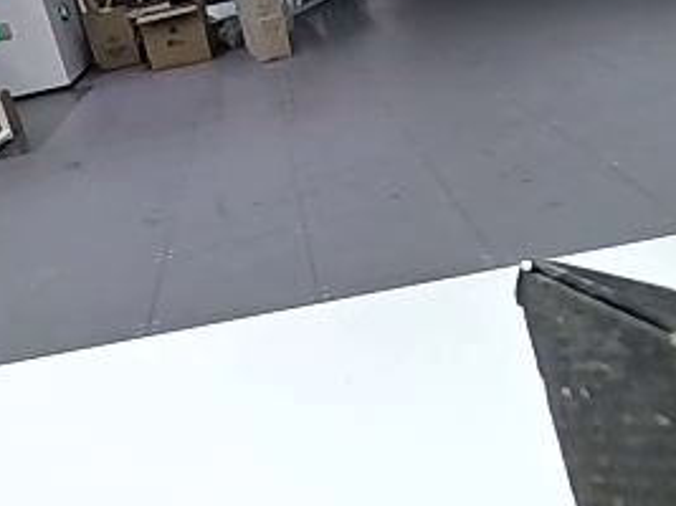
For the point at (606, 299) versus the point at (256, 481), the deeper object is the point at (256, 481).
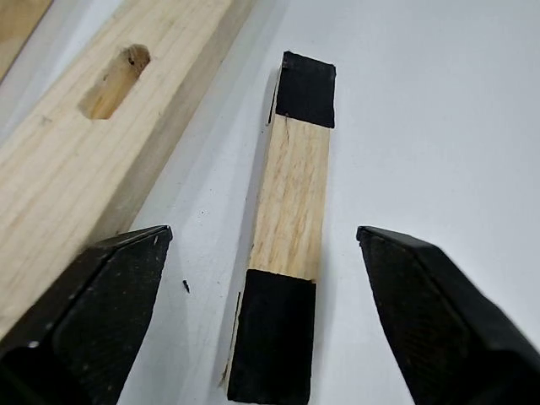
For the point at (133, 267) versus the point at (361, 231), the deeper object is the point at (361, 231).
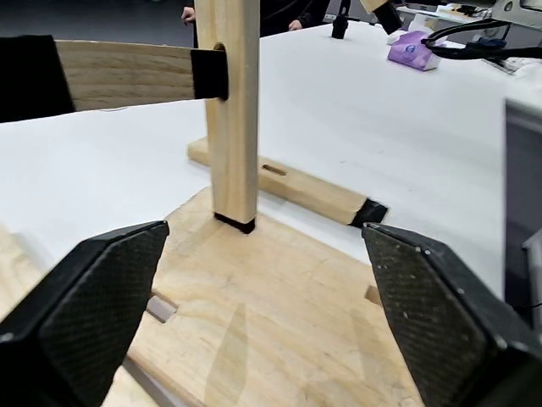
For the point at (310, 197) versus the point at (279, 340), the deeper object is the point at (310, 197).
